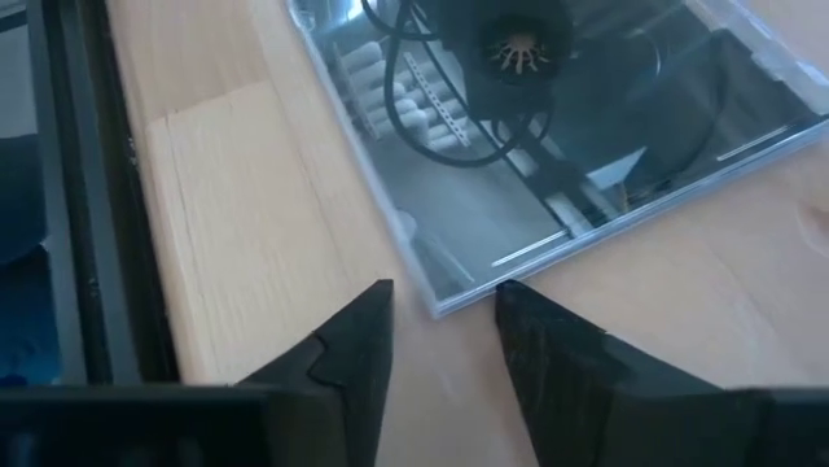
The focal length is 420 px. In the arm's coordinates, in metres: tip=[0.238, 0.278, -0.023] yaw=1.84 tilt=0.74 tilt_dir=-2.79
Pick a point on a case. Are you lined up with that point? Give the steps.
Case: at (545, 117)
Where the gripper would land if it went straight down: (456, 305)
Gap right in the image ~ 0.027 m
Gap up in the image ~ 0.054 m
Image right, in the arm's axes = (cos(yaw), sin(yaw)) = (cos(1.84), sin(1.84)) = (-0.266, 0.964)
Image up, in the arm's axes = (-sin(yaw), cos(yaw)) = (-0.964, -0.266)
Move = gap right * image right + gap up * image up = 0.027 * (-0.266, 0.964) + 0.054 * (-0.964, -0.266) = (-0.059, 0.012) m
New position = tip + move = (0.238, 0.278) + (-0.059, 0.012) = (0.179, 0.290) m
Distance to move = sqrt((-0.059)**2 + 0.012**2) = 0.060 m
Lined up (within 0.02 m)? 0.060 >= 0.02, so no
